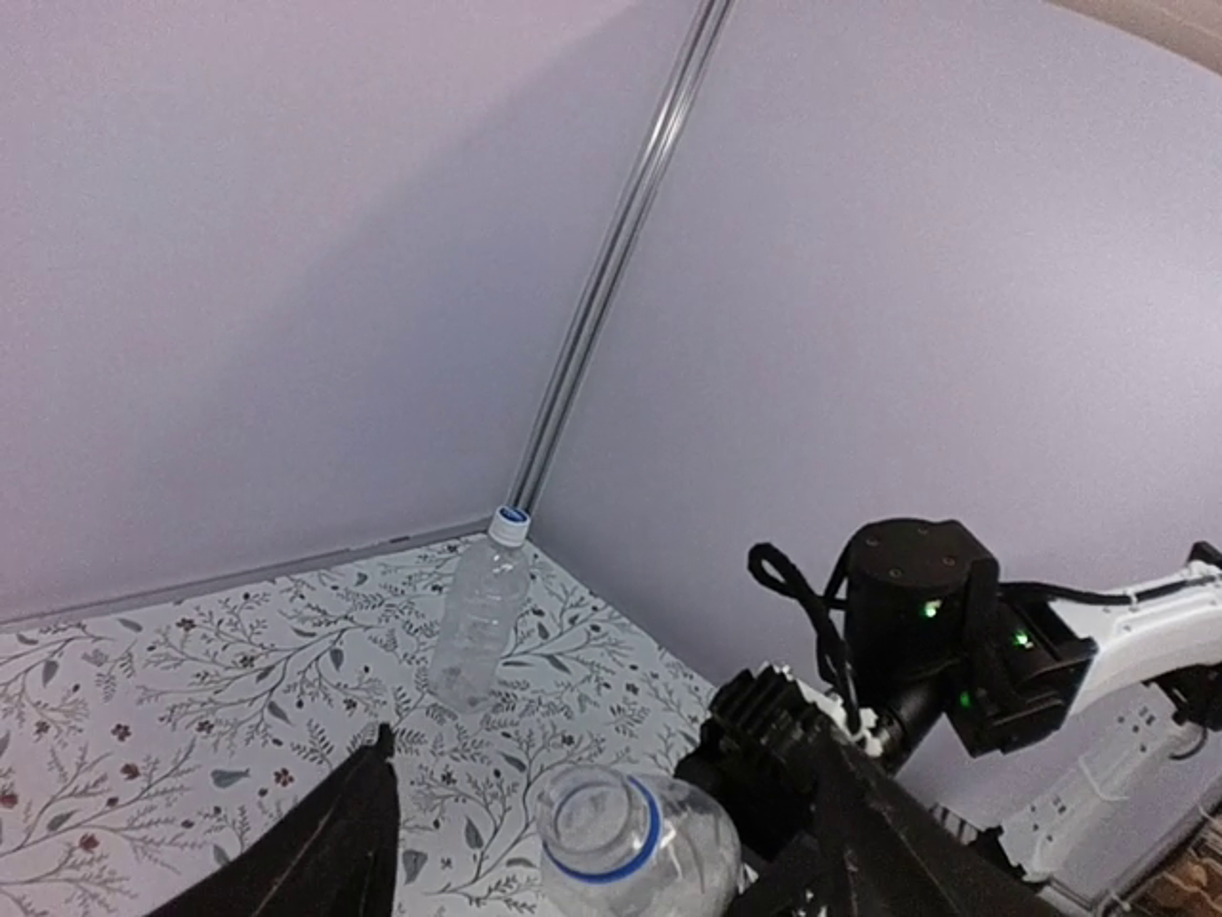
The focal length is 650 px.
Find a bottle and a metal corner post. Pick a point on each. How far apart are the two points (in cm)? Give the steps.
Bottle: at (485, 600), depth ≈ 53.6 cm
Metal corner post: at (652, 163), depth ≈ 81.3 cm
Difference across the image ≈ 53.7 cm
Depth difference = 81.3 - 53.6 = 27.7 cm
Total distance = √(difference across the image² + depth difference²) = √(53.7² + 27.7²) = 60.4 cm
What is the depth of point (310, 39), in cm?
41.8
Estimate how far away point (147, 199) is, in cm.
38.9
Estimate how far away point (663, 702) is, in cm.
70.8
